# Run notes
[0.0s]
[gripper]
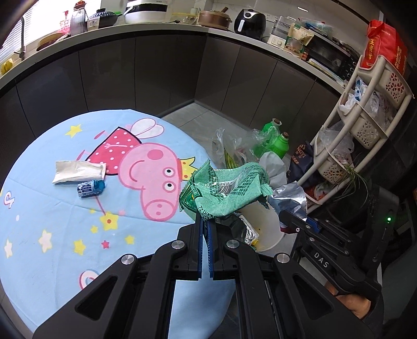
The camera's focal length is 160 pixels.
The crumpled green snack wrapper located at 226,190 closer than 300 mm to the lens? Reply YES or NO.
YES.
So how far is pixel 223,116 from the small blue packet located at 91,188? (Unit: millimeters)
The Euclidean distance from pixel 223,116 to the small blue packet located at 91,188 measures 1376 mm.
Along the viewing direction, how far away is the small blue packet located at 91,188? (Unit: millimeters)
Along the camera's viewing axis, the small blue packet located at 91,188 is 196 mm out.
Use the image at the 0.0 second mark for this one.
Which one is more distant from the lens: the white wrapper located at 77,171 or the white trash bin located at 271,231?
Of the white wrapper located at 77,171 and the white trash bin located at 271,231, the one farther from the camera is the white trash bin.
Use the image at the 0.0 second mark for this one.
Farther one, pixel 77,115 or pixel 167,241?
Comparing how far pixel 77,115 and pixel 167,241 are from the camera, the farther is pixel 77,115.
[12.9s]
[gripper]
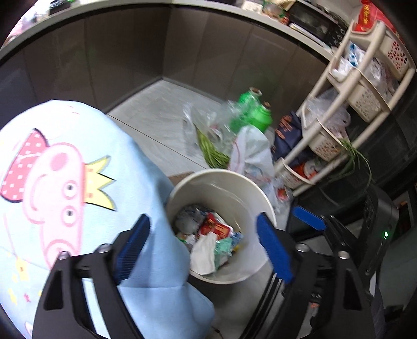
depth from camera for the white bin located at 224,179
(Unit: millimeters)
Relative to the camera, the white bin located at 224,179 sits at a depth of 286 mm.
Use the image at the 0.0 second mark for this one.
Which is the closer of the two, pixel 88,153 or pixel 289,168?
Comparing pixel 88,153 and pixel 289,168, the smaller distance from the camera belongs to pixel 88,153.
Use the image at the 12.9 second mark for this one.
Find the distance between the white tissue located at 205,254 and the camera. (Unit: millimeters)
Along the camera's viewing axis, the white tissue located at 205,254 is 236 mm out.
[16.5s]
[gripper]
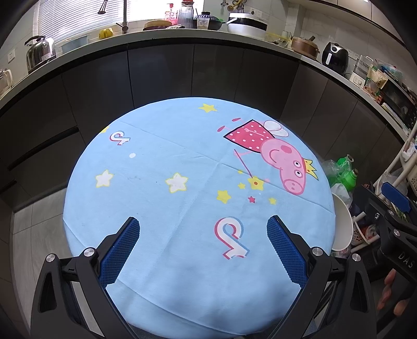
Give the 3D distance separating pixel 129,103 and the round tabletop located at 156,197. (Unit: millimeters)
The distance separating pixel 129,103 and the round tabletop located at 156,197 is roughly 718 mm.
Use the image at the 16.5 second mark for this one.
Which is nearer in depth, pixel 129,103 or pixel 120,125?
Of the two, pixel 129,103 and pixel 120,125, the one nearest the camera is pixel 120,125.
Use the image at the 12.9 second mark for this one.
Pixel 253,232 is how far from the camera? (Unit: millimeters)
Measured from the camera, pixel 253,232 is 276 mm away.
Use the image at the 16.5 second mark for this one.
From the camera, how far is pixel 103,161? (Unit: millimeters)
Pixel 103,161 has a depth from the camera of 263 mm.
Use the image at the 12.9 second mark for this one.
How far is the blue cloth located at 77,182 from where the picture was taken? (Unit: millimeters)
Relative to the camera, the blue cloth located at 77,182 sits at a depth of 119 mm.
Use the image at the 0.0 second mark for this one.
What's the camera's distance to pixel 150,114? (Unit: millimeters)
Pixel 150,114 lies at roughly 1110 mm from the camera.
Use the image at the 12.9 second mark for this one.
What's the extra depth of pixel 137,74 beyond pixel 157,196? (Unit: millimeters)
The depth of pixel 137,74 exceeds that of pixel 157,196 by 787 mm.
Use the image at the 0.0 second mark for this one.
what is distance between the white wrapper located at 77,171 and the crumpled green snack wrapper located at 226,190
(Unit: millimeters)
The vector from the white wrapper located at 77,171 to the crumpled green snack wrapper located at 226,190 has a length of 251 mm.
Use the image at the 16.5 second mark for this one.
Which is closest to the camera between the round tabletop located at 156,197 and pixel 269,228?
Of the round tabletop located at 156,197 and pixel 269,228, nearest the camera position is pixel 269,228.
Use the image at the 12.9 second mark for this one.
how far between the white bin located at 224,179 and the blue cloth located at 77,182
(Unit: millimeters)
Measured in 3D, the distance from the white bin located at 224,179 to the blue cloth located at 77,182 is 230 mm.
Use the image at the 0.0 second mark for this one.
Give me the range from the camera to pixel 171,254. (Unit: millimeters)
Looking through the camera, pixel 171,254 is about 71 mm away.
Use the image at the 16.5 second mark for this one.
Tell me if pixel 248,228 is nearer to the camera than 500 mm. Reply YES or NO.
YES.
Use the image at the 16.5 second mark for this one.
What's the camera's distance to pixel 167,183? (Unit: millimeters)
Looking through the camera, pixel 167,183 is about 246 mm away.
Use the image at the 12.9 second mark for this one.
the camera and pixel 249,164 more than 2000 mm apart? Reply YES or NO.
NO.
